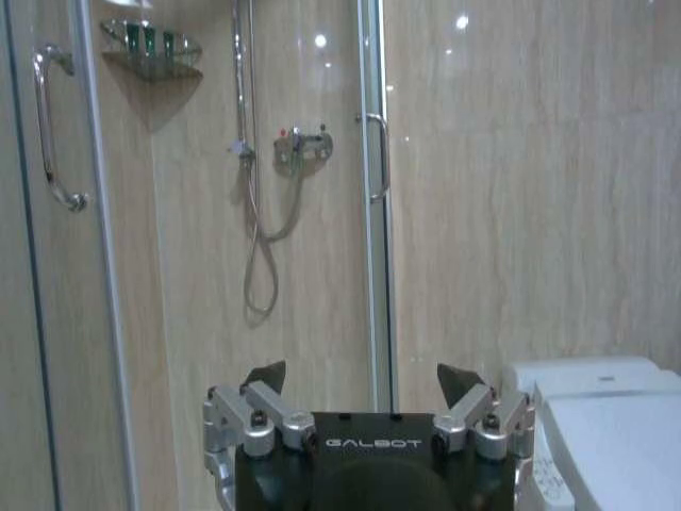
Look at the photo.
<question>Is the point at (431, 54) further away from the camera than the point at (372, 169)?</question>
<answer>yes</answer>
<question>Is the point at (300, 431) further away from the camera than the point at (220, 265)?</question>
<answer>no</answer>
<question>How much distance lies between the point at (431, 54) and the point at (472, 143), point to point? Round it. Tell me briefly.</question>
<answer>The straight-line distance between the point at (431, 54) and the point at (472, 143) is 0.3 metres.</answer>
